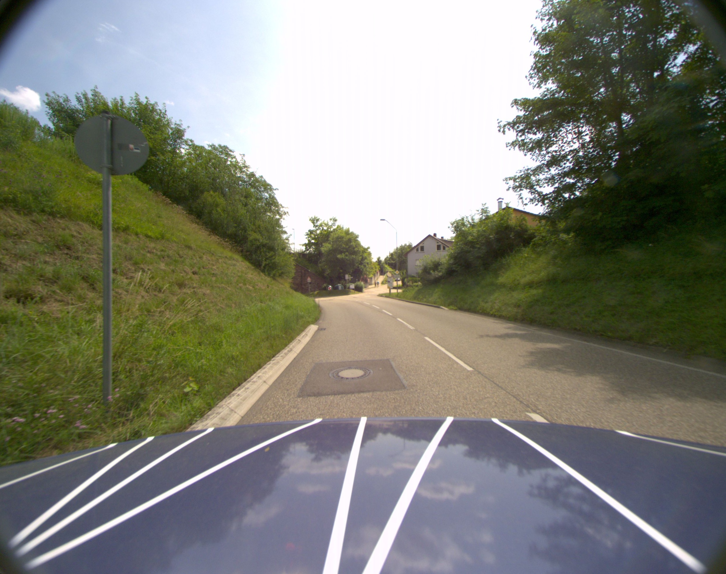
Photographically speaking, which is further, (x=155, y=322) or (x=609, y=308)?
(x=609, y=308)

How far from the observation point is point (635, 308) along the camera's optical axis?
6719mm

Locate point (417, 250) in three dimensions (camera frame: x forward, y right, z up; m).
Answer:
(57.56, 11.92, 8.86)

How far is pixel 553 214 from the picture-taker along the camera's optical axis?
1106 centimetres

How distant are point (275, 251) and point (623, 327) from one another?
58.8ft

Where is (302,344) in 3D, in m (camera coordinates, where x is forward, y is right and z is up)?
(7.30, -1.77, -1.58)

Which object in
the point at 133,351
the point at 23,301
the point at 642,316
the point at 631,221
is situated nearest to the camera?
the point at 133,351

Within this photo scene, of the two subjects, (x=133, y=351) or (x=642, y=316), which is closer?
(x=133, y=351)

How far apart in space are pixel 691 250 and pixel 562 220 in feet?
13.1

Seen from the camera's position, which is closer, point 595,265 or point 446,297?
point 595,265

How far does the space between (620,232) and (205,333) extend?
14.0 meters

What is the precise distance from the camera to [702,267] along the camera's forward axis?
600cm

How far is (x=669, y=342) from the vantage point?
5.50 metres

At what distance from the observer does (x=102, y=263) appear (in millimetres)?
5489

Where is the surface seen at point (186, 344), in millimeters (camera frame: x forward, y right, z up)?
(4516, -3151, -956)

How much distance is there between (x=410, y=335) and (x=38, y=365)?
7.56m

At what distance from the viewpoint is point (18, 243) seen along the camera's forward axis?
4.41 metres

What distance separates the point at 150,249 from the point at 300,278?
45123 mm

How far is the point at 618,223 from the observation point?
8666 mm

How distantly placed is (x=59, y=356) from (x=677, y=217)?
1533cm

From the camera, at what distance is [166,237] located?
9066 mm

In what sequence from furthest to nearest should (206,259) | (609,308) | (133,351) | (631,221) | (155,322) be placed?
(206,259) → (631,221) → (609,308) → (155,322) → (133,351)

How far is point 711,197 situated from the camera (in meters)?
7.36
